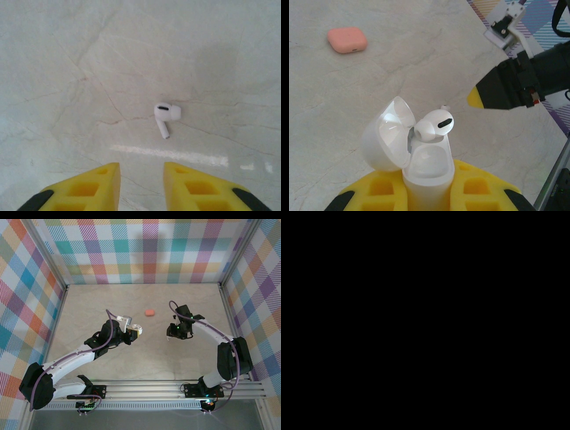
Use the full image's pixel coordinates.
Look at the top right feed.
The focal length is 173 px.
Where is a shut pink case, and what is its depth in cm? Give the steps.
Pixel: (347, 39)
Endpoints: (328, 42), (366, 38)
Size in the image = √((366 − 328)² + (42 − 38)²) = 38 px
Physical size ≈ 6.1 cm
Depth = focal length × physical size ÷ size in the image = 173 × 6.1 ÷ 38 = 27.8 cm
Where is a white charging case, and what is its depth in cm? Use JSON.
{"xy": [429, 169], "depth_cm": 6.8}
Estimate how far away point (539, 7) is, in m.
0.557
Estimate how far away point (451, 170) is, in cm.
6.8
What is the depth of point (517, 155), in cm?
38.6
